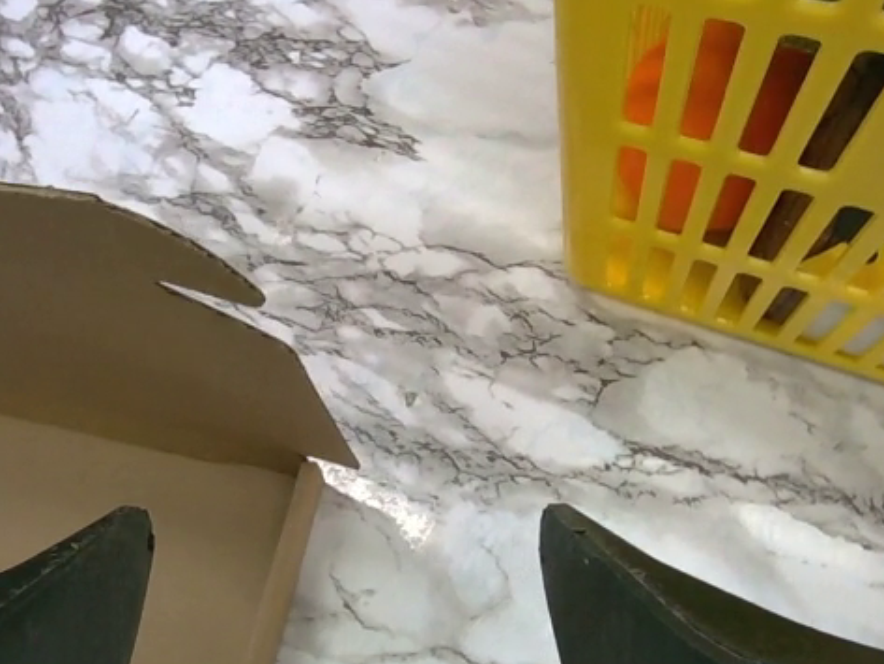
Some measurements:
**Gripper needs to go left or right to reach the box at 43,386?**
Left.

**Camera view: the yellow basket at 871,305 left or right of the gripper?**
Right.

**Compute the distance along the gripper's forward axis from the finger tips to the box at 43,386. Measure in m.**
0.101m.

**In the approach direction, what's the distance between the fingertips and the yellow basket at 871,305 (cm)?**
9.0cm.

